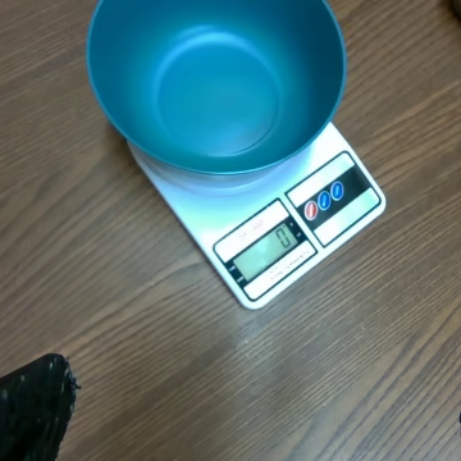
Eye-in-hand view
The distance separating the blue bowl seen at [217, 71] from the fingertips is 287 millimeters.
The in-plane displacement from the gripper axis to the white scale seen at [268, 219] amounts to 7 millimeters left and 66 millimeters down.
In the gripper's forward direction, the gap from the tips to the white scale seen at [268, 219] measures 232 millimeters.
